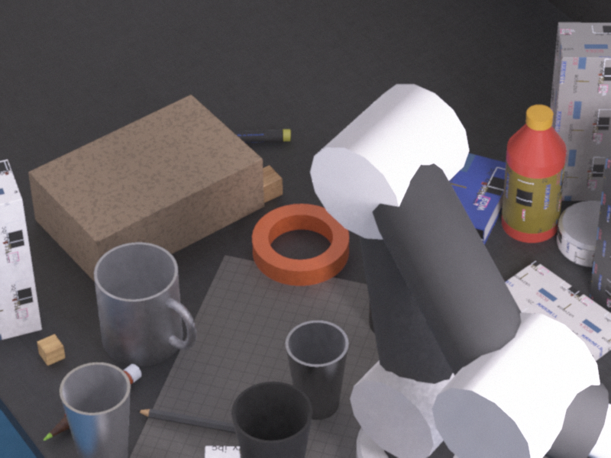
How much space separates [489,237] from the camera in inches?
93.56

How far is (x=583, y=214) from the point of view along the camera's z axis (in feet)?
7.71

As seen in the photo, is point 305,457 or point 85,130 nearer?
point 305,457

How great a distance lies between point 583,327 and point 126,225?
1.735 feet

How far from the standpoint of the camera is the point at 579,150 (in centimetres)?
236.3

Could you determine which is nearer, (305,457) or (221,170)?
(305,457)

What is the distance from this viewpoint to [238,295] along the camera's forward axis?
7.579 ft

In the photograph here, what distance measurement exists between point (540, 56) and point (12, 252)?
2.638 feet

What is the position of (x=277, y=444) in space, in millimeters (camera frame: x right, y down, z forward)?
(-28, 217, 2022)

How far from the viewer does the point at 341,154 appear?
1810 millimetres

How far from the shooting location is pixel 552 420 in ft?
5.59

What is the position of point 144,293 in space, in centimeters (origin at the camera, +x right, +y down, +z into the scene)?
(-18.2, 7.3, 227.7)

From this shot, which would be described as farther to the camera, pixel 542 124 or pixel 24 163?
pixel 24 163

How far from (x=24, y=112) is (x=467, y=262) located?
945 millimetres

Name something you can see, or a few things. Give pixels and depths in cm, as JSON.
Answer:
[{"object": "cup", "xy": [98, 410], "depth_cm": 212.5}]

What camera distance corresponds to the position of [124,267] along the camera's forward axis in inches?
88.30

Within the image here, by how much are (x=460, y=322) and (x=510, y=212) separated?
62.3 centimetres

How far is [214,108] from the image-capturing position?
255.3 centimetres
